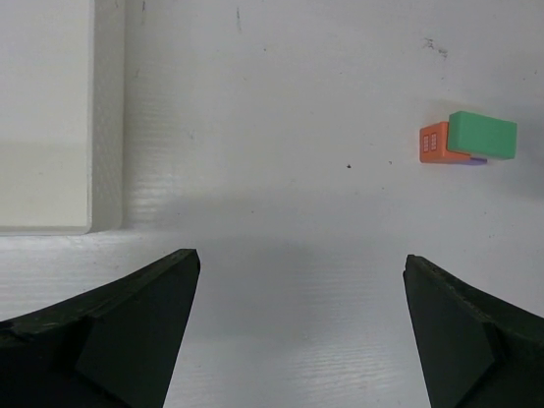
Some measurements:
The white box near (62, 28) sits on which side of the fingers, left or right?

left

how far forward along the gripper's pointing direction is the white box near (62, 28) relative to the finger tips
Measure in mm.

161

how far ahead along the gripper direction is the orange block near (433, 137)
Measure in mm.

172

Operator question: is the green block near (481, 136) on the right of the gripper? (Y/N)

Y

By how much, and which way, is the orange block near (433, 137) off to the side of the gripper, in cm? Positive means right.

10.3

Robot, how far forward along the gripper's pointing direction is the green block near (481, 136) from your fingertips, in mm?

161

